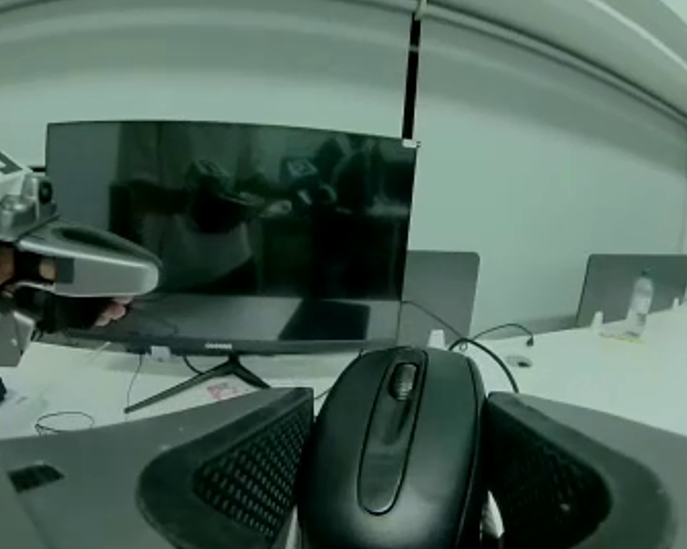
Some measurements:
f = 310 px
Say the depth of the spot at pixel 380,271. [cm] A rough figure will do.
Answer:
52cm
the spot at pixel 331,80 vs the spot at pixel 236,132, which is further away
Answer:
the spot at pixel 331,80
Camera-to-spot at pixel 173,285 range in cm? A rough figure will do.
Answer:
49cm
How far would I have to move to get from the spot at pixel 173,285 to the spot at pixel 236,132 in a straight line in cm? A rough figure will do.
Answer:
26cm
How far off is the spot at pixel 495,289 from whoever took this picture in cm? A rough figure will do.
Answer:
104cm
